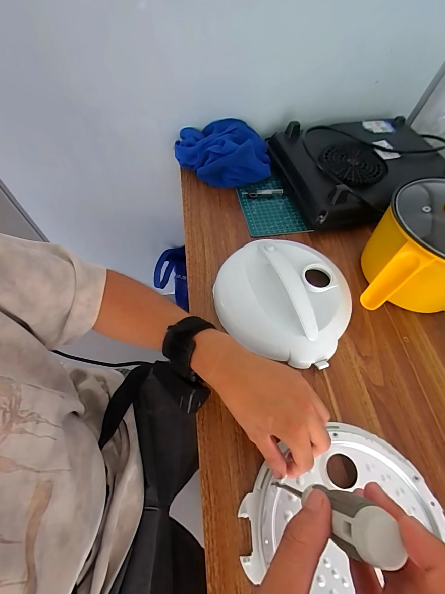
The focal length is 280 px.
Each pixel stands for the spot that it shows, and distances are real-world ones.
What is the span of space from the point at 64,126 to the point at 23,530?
3.497 ft

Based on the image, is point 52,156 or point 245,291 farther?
point 52,156

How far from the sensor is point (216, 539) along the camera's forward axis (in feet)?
0.940

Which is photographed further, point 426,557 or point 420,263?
point 420,263

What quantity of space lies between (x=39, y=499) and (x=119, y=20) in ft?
1.950

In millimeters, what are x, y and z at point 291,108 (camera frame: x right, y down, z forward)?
(168, -457, 689)

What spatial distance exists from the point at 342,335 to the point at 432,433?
0.504ft

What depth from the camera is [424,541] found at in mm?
120

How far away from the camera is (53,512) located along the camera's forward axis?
0.869 feet

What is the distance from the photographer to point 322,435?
10.88 inches

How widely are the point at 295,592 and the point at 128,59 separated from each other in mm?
727

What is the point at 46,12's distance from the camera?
22.95 inches

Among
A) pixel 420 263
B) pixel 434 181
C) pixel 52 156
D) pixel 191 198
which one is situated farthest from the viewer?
pixel 52 156

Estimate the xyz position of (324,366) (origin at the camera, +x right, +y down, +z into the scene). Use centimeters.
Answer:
(13.3, 9.0, 37.0)

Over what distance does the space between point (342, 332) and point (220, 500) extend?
25.8cm

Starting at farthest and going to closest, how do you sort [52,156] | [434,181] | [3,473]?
[52,156]
[434,181]
[3,473]

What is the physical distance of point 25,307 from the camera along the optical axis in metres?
0.268

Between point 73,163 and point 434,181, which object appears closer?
point 434,181

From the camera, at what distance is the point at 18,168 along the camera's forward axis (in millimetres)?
1067

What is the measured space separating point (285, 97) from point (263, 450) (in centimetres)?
71.1

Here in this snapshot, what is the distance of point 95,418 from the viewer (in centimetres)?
45.4

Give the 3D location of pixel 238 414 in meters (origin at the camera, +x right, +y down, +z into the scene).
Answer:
(0.016, 0.113, 0.273)

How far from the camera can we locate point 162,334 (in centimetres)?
30.4
